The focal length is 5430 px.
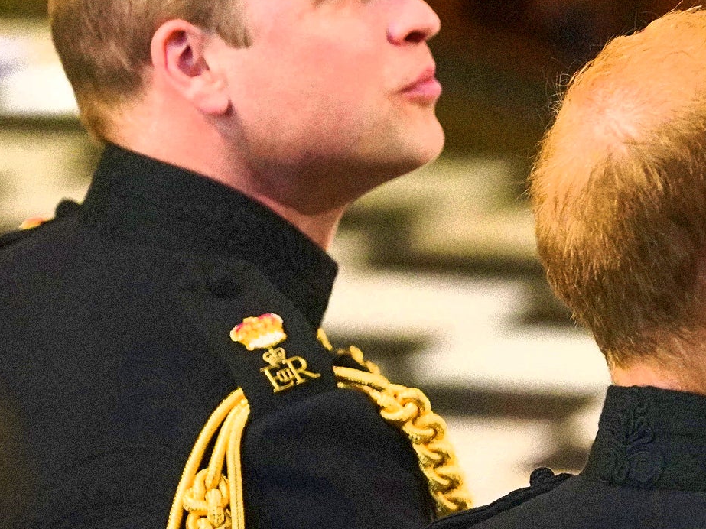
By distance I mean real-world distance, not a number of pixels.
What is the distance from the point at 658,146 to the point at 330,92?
1127 millimetres

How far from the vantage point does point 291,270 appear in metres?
3.83

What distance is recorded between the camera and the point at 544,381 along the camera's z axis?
9011 millimetres

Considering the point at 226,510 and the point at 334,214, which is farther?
the point at 334,214

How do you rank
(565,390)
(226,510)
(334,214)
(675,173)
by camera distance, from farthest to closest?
(565,390) → (334,214) → (226,510) → (675,173)

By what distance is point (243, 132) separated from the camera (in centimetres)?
383

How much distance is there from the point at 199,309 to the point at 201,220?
0.51ft

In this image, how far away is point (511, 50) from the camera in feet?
40.0

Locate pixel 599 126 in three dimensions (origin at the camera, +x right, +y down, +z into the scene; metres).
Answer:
(0.13, -0.07, 2.78)

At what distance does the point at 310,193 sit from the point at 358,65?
10cm

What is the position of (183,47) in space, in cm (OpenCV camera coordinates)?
(-12, -15, 383)

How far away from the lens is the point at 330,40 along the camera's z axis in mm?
3871

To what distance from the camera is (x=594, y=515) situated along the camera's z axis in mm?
2773

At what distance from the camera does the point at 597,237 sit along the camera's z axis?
2.81m

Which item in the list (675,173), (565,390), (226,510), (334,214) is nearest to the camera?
(675,173)

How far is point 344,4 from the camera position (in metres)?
3.91

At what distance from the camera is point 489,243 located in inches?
419

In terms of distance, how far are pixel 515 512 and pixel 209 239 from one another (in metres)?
0.95

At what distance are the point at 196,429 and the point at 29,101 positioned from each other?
29.0 ft

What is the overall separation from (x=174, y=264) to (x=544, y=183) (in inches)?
33.1

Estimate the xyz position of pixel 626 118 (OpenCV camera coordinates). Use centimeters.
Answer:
(14, -7, 276)

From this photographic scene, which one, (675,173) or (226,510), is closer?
(675,173)

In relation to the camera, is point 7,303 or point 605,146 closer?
point 605,146
